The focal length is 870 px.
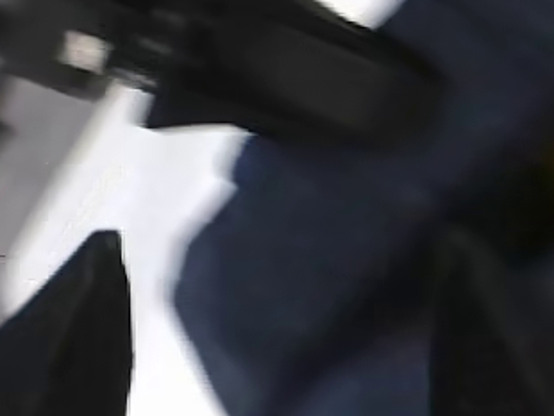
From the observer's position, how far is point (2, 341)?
91mm

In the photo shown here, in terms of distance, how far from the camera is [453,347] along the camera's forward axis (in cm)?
10.5

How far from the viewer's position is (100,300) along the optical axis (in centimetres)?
10.3

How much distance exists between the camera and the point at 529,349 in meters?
0.088

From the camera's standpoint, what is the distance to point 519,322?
0.305ft
